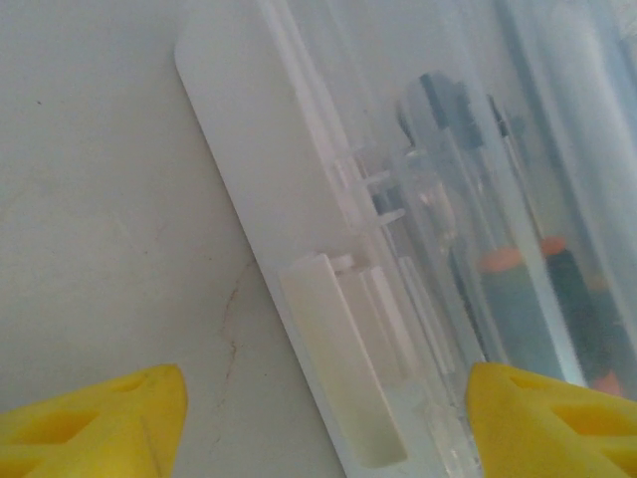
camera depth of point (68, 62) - 133 millimetres.
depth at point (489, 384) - 82 millimetres.
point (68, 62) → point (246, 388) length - 132 millimetres.
